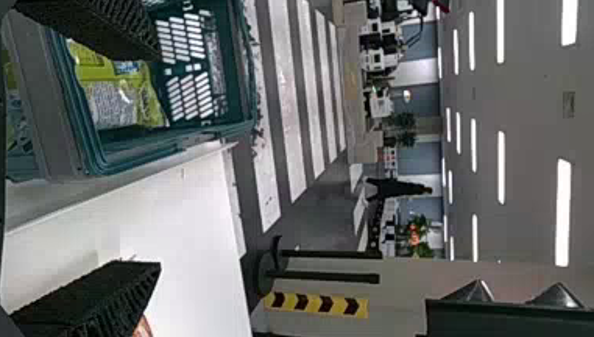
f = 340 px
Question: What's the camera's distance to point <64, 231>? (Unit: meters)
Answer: 0.375 meters

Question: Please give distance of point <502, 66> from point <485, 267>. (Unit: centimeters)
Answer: 414.5 centimeters

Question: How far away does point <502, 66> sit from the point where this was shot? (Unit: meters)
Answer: 5.558 meters

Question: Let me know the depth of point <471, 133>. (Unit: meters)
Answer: 8.330 meters

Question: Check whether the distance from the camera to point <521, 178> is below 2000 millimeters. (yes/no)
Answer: no

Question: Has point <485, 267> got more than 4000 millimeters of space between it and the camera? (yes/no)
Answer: no

